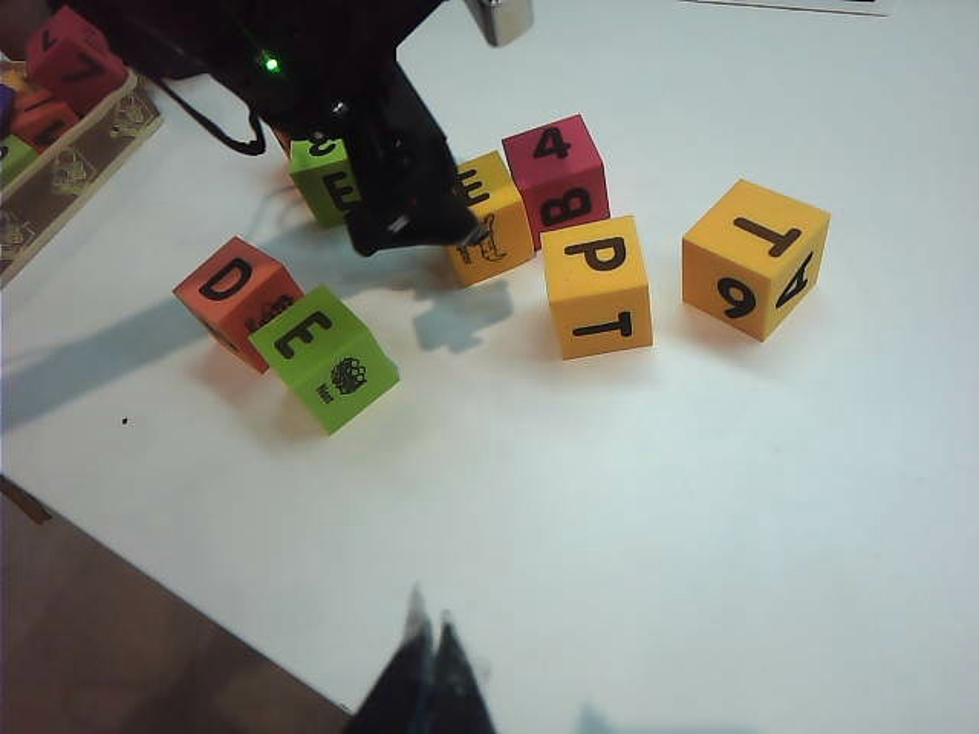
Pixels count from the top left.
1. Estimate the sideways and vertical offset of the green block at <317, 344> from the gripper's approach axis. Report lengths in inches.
left 3.6in; down 4.0in
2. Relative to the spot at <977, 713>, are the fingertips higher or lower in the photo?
higher
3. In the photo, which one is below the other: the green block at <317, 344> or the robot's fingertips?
the robot's fingertips
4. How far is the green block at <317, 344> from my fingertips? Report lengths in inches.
11.4in
